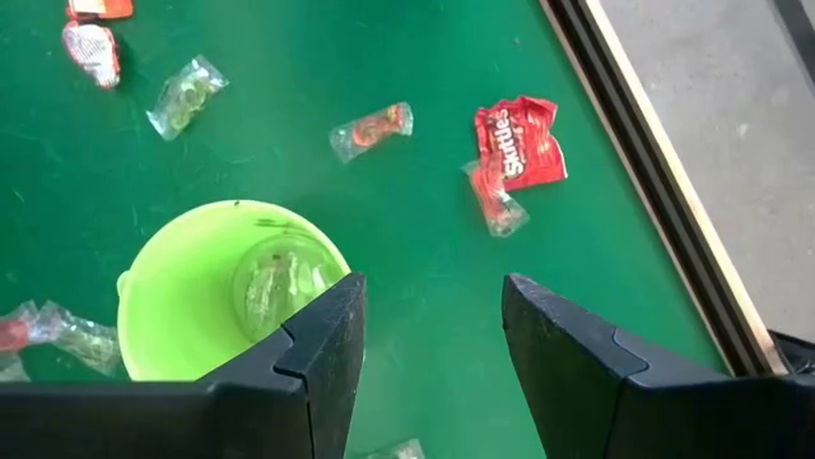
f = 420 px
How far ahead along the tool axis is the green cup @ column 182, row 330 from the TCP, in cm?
About 15.5 cm
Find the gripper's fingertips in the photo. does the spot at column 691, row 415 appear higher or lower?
Lower
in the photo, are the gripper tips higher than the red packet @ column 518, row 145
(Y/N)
N
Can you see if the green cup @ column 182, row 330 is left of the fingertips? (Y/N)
Y
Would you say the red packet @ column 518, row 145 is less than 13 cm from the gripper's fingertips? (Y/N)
N
